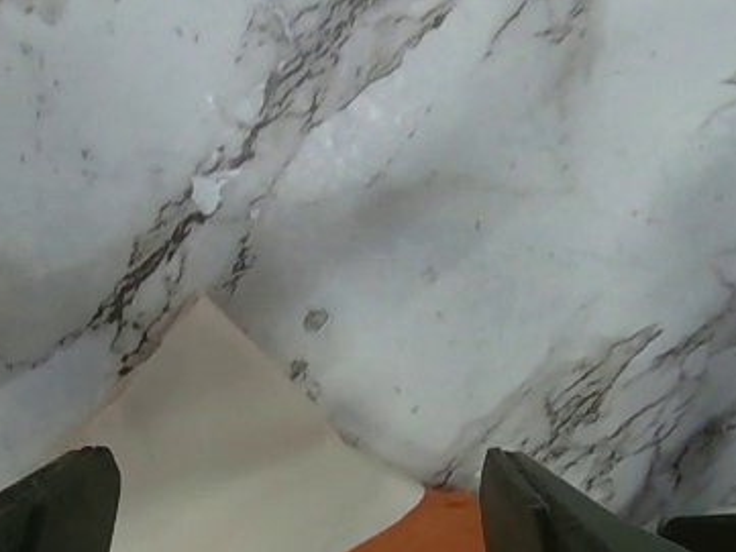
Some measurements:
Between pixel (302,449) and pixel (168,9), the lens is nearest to pixel (168,9).
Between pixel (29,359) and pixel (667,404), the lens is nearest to pixel (29,359).
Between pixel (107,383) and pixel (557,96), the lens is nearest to pixel (107,383).
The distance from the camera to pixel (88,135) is 0.145m.
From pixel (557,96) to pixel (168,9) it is 0.087m.
